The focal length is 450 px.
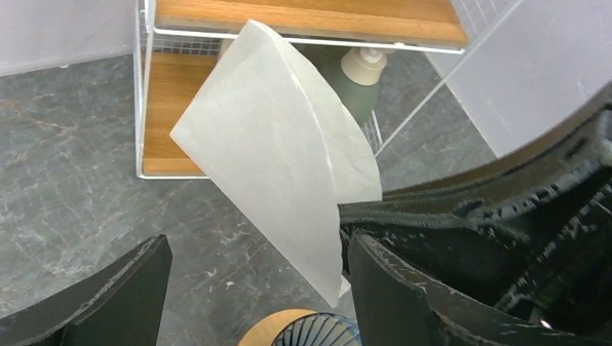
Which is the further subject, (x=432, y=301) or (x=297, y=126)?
(x=297, y=126)

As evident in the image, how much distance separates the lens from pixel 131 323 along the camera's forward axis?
0.331 feet

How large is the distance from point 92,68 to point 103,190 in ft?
0.601

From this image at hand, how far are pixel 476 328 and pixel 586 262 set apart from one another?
5.6cm

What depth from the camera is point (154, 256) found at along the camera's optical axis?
122 millimetres

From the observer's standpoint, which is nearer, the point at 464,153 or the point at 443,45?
the point at 443,45

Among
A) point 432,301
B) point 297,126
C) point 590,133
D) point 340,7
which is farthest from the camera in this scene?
point 340,7

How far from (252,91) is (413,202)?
0.068m

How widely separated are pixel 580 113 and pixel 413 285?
0.080m

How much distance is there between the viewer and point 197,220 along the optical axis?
527mm

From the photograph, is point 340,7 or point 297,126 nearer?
point 297,126

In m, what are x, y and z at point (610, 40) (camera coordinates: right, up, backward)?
(0.404, 0.176, -0.637)

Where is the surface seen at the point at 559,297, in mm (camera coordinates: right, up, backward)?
(66, -33, -121)

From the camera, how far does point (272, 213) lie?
0.174m

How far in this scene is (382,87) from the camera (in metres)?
0.747

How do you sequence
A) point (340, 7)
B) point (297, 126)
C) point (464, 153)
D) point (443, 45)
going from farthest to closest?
point (464, 153)
point (443, 45)
point (340, 7)
point (297, 126)

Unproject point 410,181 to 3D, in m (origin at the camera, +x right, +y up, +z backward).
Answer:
(0.152, -0.013, -0.674)

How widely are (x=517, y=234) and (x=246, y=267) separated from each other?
0.427 metres

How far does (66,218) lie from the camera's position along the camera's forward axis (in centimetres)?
47.2

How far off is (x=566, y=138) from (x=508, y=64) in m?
0.697

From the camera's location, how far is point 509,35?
0.747 meters

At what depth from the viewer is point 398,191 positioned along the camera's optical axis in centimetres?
17.2

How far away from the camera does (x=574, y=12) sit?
0.663 meters
